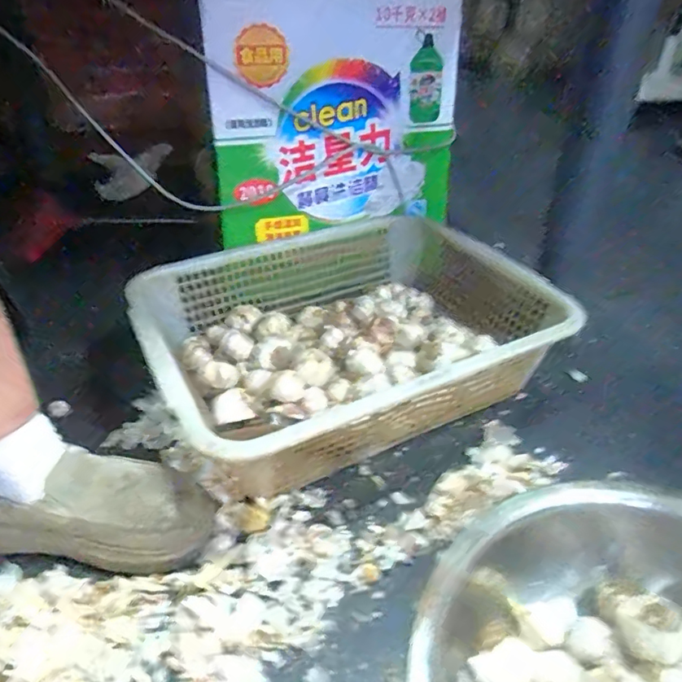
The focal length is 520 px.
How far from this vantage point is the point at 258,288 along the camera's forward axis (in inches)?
30.37

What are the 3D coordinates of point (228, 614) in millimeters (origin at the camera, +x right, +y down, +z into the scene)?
(-99, 239, 458)

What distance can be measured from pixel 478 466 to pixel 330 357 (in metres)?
0.22

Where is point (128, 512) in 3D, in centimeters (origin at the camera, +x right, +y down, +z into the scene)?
(-19.6, 15.9, 48.5)

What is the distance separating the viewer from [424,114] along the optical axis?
80.5 centimetres

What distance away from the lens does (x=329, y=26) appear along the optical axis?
2.340ft

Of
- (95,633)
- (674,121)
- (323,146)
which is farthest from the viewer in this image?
(323,146)

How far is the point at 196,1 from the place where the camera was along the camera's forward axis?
25.23 inches

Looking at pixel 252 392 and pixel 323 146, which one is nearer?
pixel 252 392

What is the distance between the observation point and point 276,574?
1.602 feet

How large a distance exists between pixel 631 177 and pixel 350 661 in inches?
25.61

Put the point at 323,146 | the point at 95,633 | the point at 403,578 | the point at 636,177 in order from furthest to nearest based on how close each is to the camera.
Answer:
the point at 323,146
the point at 636,177
the point at 403,578
the point at 95,633

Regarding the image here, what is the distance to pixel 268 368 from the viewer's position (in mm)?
661

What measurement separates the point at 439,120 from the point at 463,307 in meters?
0.30

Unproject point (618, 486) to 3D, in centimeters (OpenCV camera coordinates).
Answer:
(23.9, 12.5, 45.1)

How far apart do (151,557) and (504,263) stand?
0.55 metres

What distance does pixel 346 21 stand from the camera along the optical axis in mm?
710

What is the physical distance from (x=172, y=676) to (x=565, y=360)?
59.9 centimetres

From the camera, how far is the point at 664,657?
1.255 ft

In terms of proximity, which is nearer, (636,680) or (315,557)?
(636,680)

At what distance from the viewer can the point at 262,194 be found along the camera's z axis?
2.529 feet

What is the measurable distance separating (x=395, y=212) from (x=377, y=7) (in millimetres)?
289

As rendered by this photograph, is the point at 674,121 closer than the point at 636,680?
No
